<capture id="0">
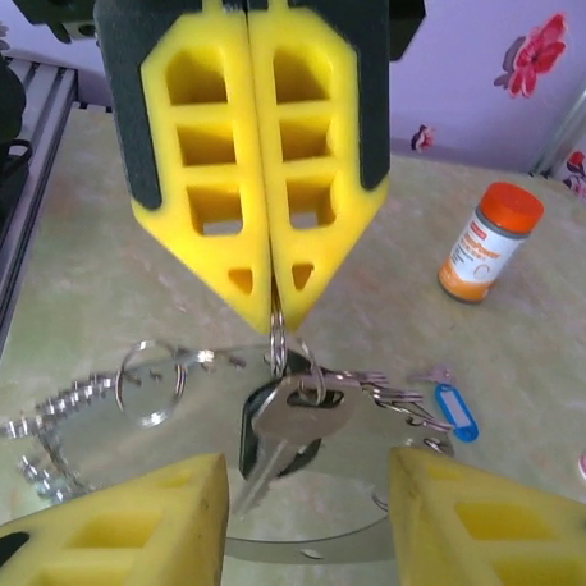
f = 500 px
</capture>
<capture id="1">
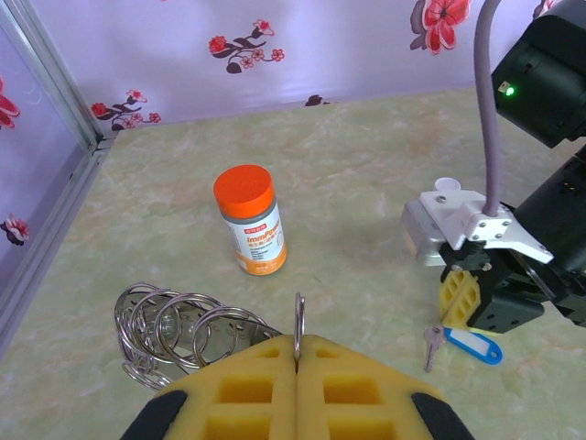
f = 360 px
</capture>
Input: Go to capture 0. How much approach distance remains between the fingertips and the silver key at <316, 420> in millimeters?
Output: 20
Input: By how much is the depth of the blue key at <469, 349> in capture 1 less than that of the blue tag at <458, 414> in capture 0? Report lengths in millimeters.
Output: 81
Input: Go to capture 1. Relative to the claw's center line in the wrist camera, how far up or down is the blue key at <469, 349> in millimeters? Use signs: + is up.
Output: -164
